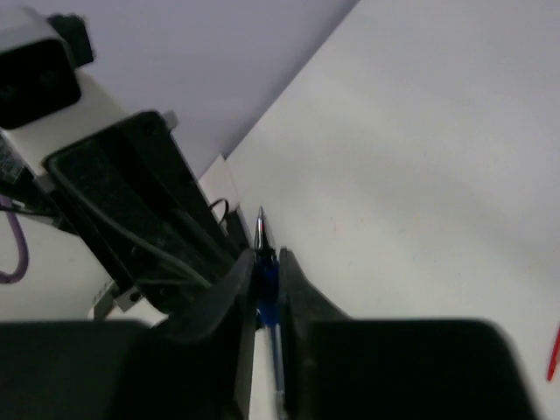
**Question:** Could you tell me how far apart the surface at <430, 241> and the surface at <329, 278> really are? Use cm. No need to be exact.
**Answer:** 13

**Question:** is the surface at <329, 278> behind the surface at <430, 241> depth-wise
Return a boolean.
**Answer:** True

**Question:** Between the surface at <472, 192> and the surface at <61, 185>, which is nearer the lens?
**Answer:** surface at <61, 185>

